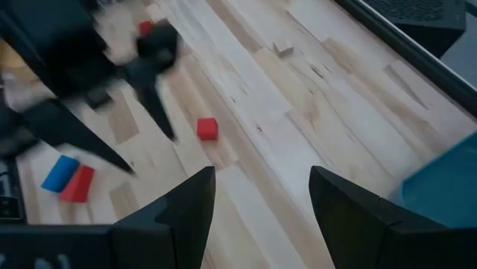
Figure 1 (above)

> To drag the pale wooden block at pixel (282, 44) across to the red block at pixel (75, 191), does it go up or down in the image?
Down
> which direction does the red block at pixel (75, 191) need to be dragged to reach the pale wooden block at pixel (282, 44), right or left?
Right
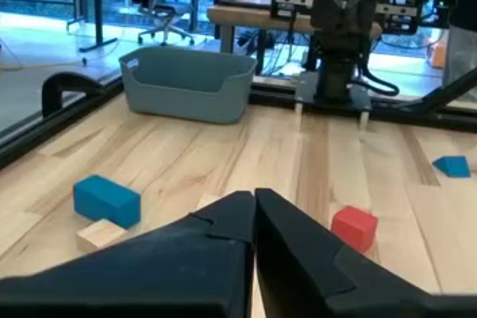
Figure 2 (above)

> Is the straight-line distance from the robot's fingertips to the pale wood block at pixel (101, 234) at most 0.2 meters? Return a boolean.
False
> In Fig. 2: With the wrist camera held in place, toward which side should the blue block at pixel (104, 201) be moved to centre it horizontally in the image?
Right
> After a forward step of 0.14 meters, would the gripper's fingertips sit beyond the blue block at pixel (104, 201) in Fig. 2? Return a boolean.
False
